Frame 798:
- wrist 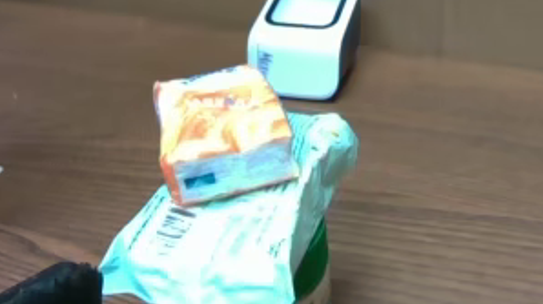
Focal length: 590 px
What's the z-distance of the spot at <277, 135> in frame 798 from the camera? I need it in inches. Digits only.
9.8

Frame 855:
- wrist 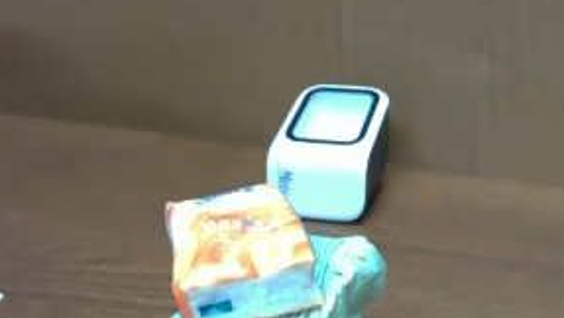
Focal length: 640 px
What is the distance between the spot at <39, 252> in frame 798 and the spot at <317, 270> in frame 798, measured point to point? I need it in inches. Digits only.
8.6

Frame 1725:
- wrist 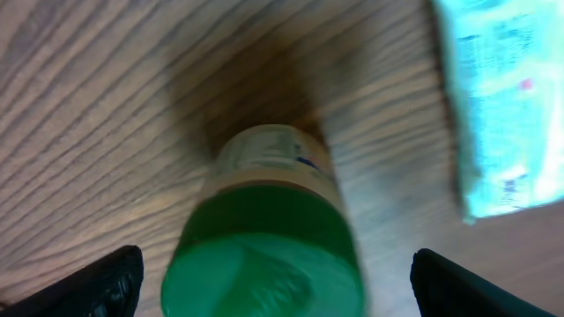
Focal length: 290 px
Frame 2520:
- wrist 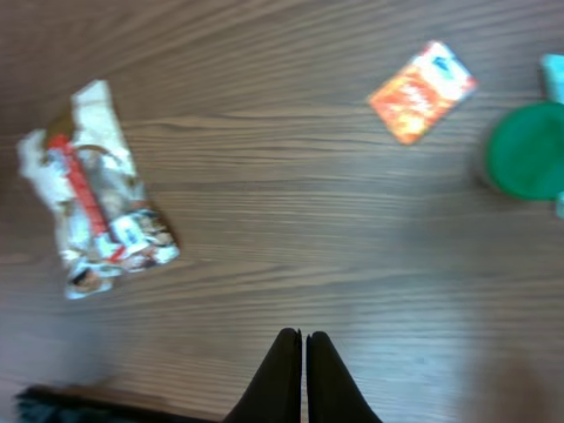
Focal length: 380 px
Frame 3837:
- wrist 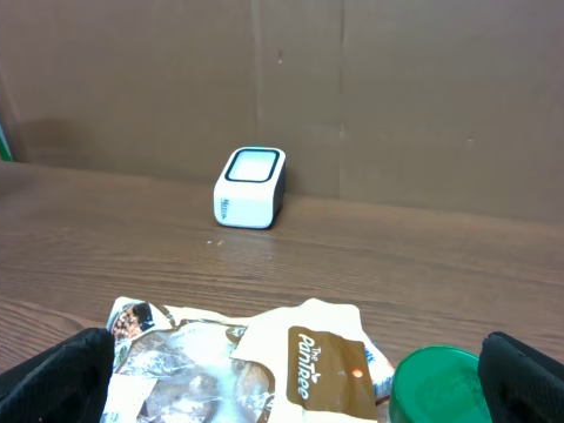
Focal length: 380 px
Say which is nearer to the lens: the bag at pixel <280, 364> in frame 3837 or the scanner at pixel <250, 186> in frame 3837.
bag

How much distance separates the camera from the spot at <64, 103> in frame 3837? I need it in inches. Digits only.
32.6

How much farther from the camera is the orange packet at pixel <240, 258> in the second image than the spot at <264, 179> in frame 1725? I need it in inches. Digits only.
6.1

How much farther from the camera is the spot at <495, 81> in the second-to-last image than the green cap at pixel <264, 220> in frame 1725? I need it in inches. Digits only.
9.1

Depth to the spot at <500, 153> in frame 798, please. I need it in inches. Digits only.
17.8

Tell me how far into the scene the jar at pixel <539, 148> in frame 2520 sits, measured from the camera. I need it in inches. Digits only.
9.3

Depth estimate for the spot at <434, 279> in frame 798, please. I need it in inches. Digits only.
13.8

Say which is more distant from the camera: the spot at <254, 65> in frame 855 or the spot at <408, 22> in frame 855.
spot at <254, 65> in frame 855

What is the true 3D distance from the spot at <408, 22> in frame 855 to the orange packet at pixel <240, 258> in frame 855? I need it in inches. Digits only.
16.8

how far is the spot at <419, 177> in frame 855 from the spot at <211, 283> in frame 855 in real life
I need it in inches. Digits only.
16.7

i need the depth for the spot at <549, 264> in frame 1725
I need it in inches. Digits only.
7.5

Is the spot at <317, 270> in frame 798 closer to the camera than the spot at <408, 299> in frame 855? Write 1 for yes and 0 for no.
1

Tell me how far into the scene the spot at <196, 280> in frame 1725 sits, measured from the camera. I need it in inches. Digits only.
3.2

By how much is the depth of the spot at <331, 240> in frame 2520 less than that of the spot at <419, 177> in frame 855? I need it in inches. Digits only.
9.7

